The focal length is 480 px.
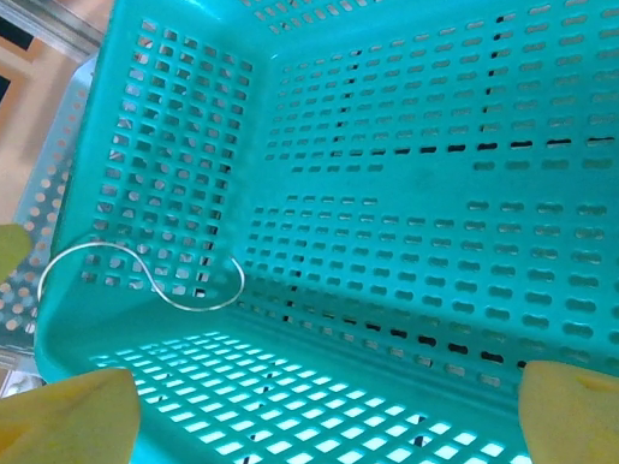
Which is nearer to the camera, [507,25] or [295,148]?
[507,25]

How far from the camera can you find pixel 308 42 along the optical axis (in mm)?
316

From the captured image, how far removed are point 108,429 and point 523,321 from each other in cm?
16.4

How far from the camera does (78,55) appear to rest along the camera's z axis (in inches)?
24.89

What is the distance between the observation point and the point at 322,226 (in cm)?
28.2

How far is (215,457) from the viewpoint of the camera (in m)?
0.153

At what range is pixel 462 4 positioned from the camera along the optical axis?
250mm

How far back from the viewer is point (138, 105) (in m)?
0.288

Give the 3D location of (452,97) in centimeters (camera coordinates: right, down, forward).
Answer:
(7.5, -7.0, 24.6)

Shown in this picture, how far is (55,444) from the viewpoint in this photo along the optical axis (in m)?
0.068

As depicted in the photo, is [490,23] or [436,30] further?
[436,30]

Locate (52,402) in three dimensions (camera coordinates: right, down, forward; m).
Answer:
(-0.041, 0.027, 0.077)

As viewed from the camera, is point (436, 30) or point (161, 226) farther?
point (161, 226)

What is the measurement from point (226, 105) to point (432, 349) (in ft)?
0.698

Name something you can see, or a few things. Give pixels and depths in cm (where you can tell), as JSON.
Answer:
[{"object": "whitish cable", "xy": [148, 273]}, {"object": "teal basket", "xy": [436, 162], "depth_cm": 24.3}]

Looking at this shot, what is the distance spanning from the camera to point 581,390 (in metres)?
0.075

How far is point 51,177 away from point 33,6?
26.9 centimetres

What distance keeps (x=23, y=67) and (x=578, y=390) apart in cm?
70.2
